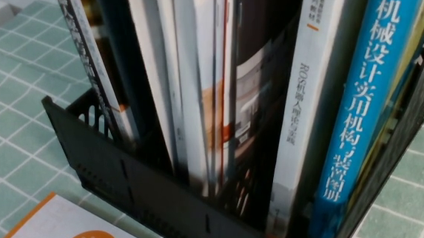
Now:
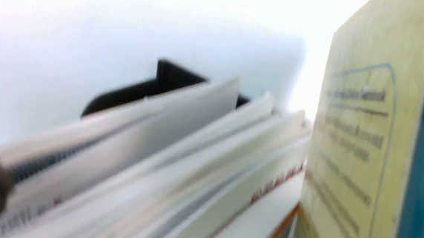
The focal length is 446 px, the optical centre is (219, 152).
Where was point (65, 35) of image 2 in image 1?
out of view
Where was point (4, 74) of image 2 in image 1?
out of view
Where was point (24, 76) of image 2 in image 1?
out of view
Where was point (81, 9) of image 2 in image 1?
out of view
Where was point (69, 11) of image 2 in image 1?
out of view
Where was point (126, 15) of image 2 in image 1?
out of view
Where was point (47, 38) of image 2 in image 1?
out of view
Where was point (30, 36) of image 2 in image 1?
out of view
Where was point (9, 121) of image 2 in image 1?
out of view
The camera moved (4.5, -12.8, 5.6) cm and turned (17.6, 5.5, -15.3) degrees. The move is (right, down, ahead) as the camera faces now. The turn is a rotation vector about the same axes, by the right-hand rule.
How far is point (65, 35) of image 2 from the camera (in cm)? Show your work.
Match in image 1: out of view, so can't triangulate
Depth by eye ≈ 49.3 cm
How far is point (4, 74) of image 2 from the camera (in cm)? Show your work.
Match in image 1: out of view, so can't triangulate
Depth by eye ≈ 52.6 cm
